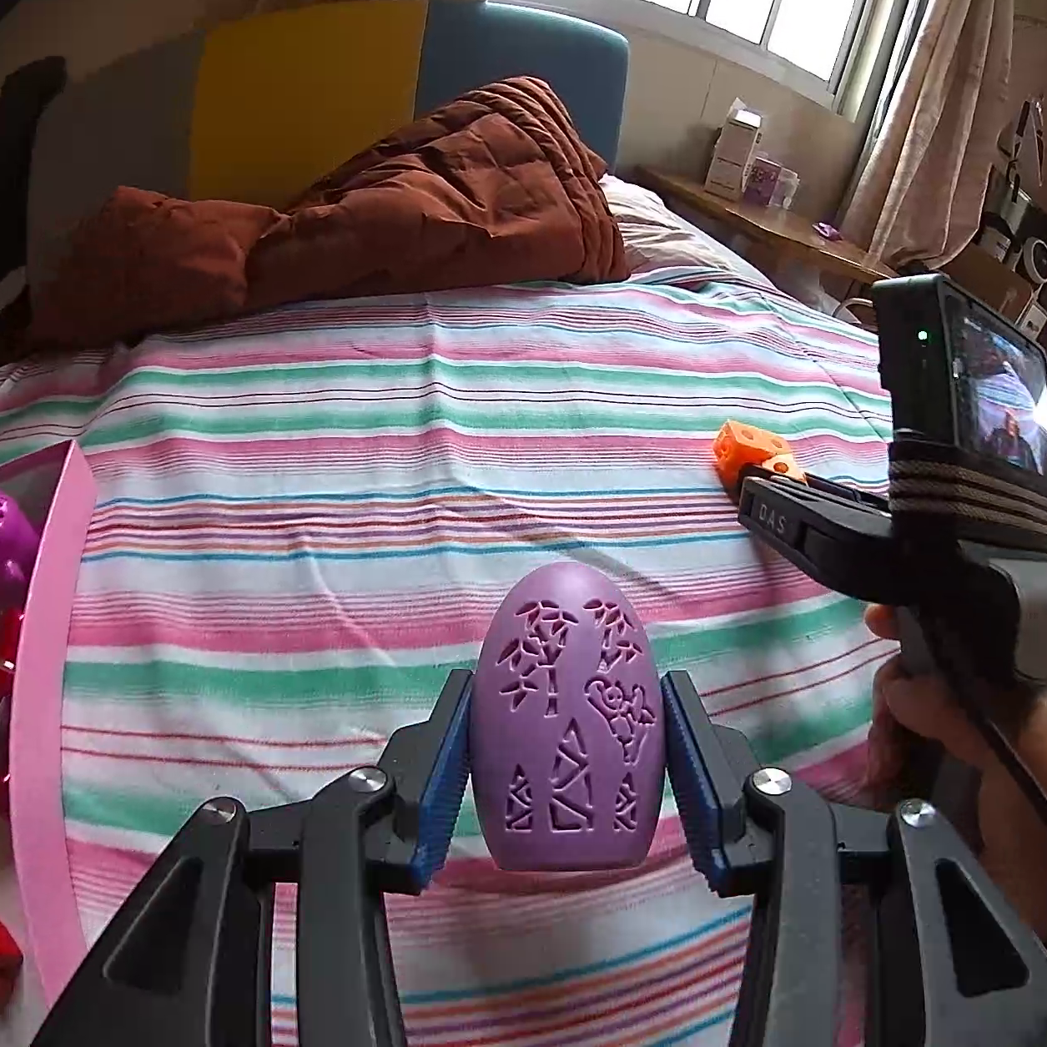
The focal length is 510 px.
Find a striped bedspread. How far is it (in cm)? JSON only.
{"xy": [413, 430], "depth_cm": 23.2}
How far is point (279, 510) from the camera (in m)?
0.184
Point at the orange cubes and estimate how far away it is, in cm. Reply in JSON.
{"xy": [747, 447], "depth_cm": 24.9}
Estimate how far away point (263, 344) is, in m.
0.256
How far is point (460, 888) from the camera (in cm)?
11.5
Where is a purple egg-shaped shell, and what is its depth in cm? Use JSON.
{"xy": [567, 731], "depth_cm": 9.8}
